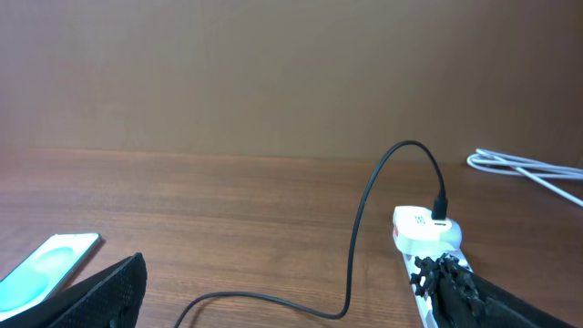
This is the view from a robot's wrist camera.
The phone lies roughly 0.37m from the fingertips.
